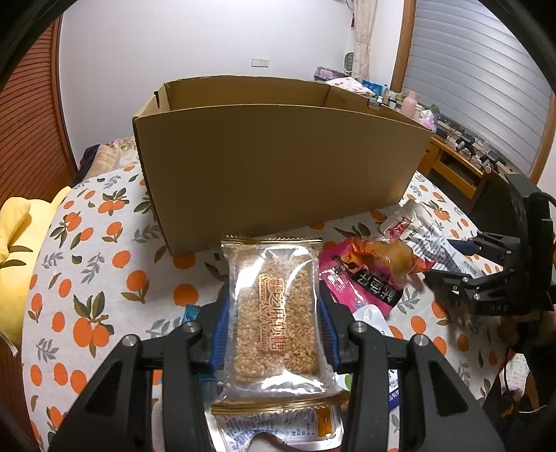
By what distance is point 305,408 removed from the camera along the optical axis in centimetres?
6.5

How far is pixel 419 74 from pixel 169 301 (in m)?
2.160

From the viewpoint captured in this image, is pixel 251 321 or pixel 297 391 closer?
pixel 297 391

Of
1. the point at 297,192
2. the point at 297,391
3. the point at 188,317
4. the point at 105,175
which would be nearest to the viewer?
the point at 297,391

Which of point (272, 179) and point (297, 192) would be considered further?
point (297, 192)

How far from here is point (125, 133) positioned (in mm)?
1439

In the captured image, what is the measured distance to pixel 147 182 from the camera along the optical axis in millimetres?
116

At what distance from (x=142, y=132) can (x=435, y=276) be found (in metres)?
0.266

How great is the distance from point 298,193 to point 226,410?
16.1cm

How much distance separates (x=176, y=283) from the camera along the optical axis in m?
0.154

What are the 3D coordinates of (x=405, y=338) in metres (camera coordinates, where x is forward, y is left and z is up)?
(0.138, -0.107, -0.089)

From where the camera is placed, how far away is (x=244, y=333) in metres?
0.090

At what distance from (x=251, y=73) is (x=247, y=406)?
2.181 meters

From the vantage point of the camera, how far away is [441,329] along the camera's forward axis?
0.463 ft

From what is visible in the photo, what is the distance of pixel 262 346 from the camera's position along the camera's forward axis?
0.086 m

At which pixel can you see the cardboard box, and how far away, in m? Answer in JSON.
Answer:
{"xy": [278, 167], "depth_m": 0.149}

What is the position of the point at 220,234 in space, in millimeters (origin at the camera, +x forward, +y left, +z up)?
(177, 47, -3)

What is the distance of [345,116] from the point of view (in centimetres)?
13.5
